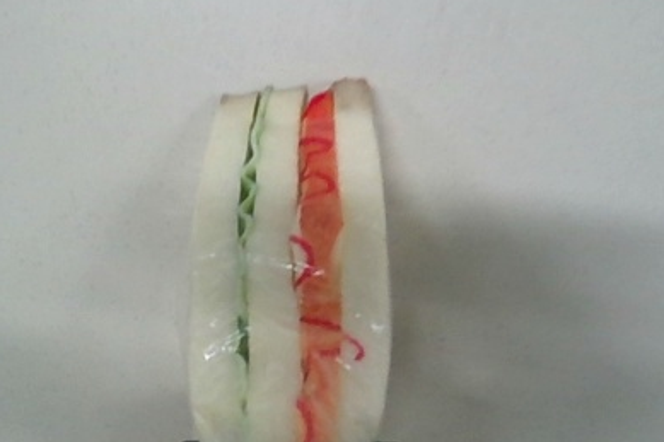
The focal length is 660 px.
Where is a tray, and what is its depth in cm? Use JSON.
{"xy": [611, 186], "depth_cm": 20.7}
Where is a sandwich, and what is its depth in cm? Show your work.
Pixel: (294, 306)
Edge pixels: (188, 371), (390, 371)
Apparent size = 390 - 188 = 202 px
True size ≈ 4.5 cm
Depth = focal length × true size / apparent size = 660 × 4.5 / 202 = 14.7 cm
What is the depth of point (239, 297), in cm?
15.3
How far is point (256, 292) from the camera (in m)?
0.152
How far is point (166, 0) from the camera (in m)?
0.198
